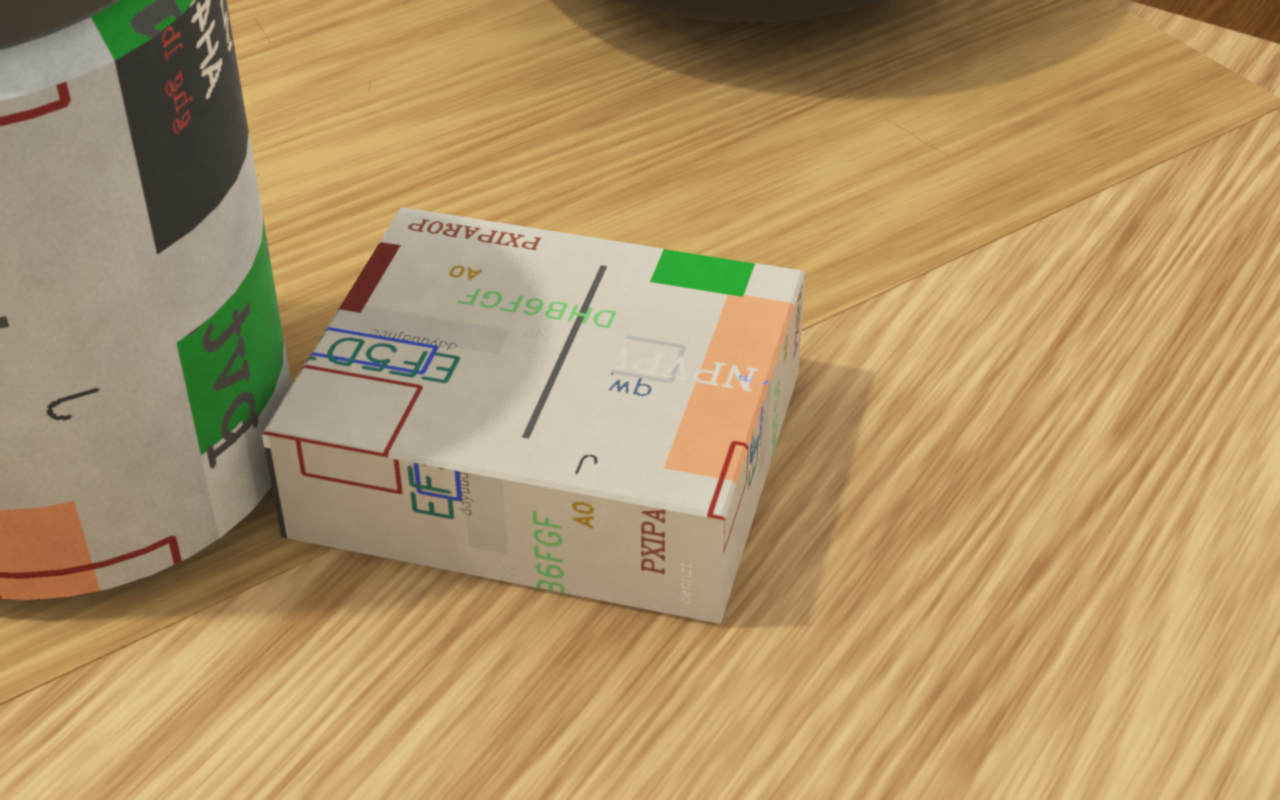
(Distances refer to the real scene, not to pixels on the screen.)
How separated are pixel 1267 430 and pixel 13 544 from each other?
0.824 feet

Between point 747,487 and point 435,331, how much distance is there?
0.070 m

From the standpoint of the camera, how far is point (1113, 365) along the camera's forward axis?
0.409m

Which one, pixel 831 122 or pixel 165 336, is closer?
pixel 165 336

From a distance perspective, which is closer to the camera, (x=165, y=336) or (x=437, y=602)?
(x=165, y=336)

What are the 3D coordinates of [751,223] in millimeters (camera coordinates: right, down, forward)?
(27, -42, 447)

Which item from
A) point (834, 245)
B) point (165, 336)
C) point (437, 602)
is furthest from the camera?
point (834, 245)

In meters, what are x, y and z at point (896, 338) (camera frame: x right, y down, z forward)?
(0.057, -0.014, 0.416)

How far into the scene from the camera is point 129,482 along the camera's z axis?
0.338 meters

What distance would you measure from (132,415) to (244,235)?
38mm

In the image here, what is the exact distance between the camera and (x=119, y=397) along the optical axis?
32.6 centimetres

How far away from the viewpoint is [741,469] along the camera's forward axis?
1.127 feet

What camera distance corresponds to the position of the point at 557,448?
1.136 feet

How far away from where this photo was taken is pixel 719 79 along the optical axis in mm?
494

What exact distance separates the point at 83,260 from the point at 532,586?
0.105 meters

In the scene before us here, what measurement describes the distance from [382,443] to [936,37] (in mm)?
232

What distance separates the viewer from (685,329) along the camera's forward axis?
1.220 feet

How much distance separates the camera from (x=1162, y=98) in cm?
48.7

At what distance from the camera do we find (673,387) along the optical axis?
359 mm

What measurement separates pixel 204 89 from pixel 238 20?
0.214 meters

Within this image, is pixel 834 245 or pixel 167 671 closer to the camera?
pixel 167 671

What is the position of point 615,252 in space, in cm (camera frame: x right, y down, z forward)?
(-0.5, -3.1, 39.1)

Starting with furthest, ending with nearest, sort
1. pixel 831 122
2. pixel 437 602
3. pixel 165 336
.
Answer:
1. pixel 831 122
2. pixel 437 602
3. pixel 165 336
